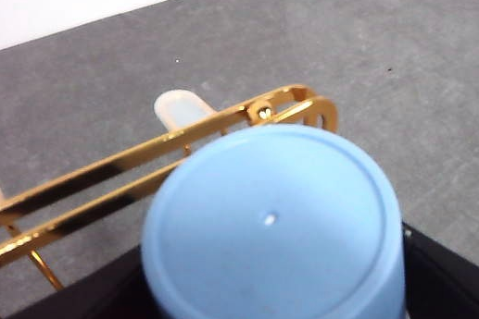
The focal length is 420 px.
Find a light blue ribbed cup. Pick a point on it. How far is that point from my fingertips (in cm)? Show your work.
Where the fingertips would meet: at (286, 236), depth ≈ 13.3 cm
Light blue ribbed cup: at (272, 247), depth ≈ 8.7 cm
Ahead = object depth - fingertip depth = 8.7 - 13.3 = -4.6 cm
Right of the fingertips ≈ -0.3 cm
Down from the fingertips ≈ -0.7 cm
Distance = √(ahead² + right² + down²) = √((-4.6)² + (-0.3)² + (-0.7)²) = 4.7 cm
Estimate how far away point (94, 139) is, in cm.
36.2
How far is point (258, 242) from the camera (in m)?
0.09
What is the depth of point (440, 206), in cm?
31.7
